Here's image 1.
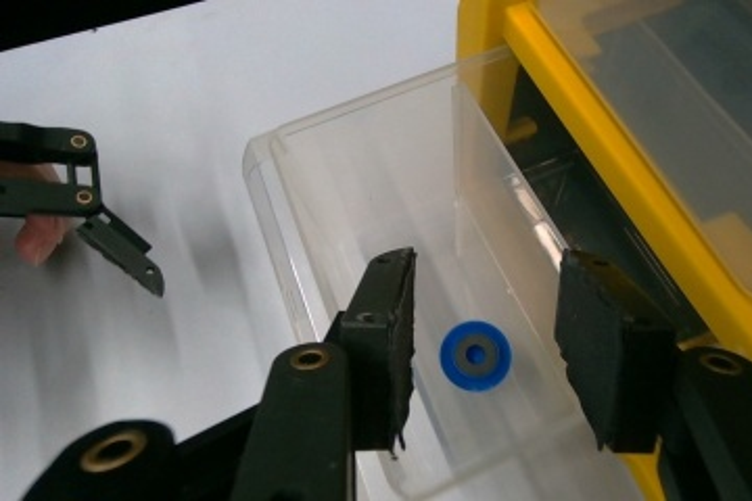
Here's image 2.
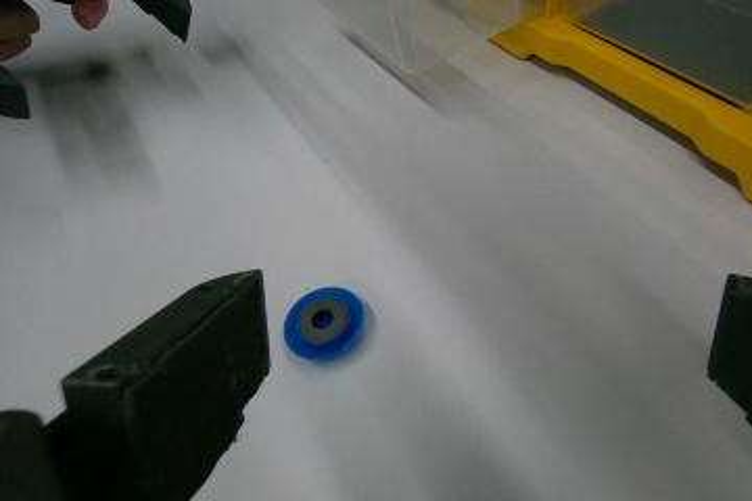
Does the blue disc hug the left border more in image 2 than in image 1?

yes

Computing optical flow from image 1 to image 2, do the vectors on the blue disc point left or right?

left

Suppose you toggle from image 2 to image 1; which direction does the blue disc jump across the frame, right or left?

right

